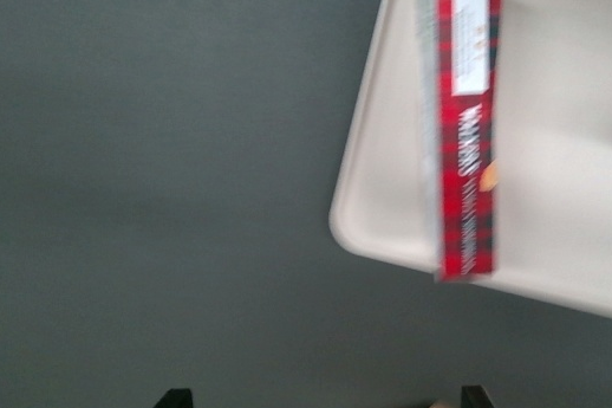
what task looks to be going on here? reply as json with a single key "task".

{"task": "picking up or placing a packaged item at a tray"}

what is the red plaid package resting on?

a light-coloured tray

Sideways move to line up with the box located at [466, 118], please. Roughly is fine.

3 inches right or so.

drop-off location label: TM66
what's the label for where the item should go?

TM66

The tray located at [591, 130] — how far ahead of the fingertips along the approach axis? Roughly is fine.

Estimated 10 inches.

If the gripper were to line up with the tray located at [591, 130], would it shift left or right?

Right, as far as I can tell.

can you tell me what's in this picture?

a blurry view from above of a red tartan package on a pale tray, set on a dark grey surface, with dark gripper tips at the bottom edge.

